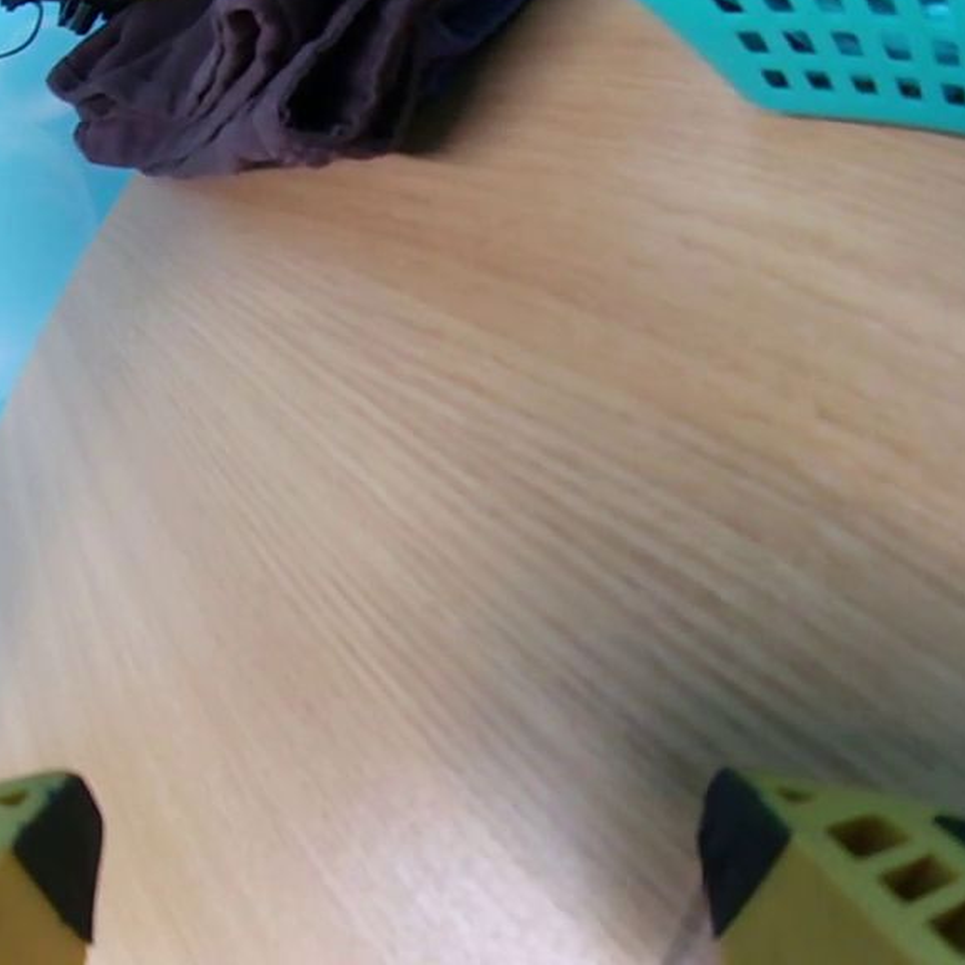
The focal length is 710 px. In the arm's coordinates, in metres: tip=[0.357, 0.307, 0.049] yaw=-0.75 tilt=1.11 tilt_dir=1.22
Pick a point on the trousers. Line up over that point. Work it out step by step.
Trousers: pixel (286, 49)
Spot straight below the gripper: (557, 817)
Offset right in the picture ≈ -0.042 m
Offset up in the picture ≈ 0.237 m
Picture right, in the arm's axes = (cos(yaw), sin(yaw)) = (cos(-0.75), sin(-0.75)) = (0.732, -0.682)
Picture up, in the arm's axes = (-sin(yaw), cos(yaw)) = (0.682, 0.732)
Move = offset right × picture right + offset up × picture up = -0.042 × (0.732, -0.682) + 0.237 × (0.682, 0.732) = (0.131, 0.202) m
New position = tip + move = (0.357, 0.307) + (0.131, 0.202) = (0.488, 0.509) m
Length of the move = √(0.131² + 0.202²) = 0.241 m
Lined up before the move (within 0.02 m)? 0.241 ≥ 0.02, so no
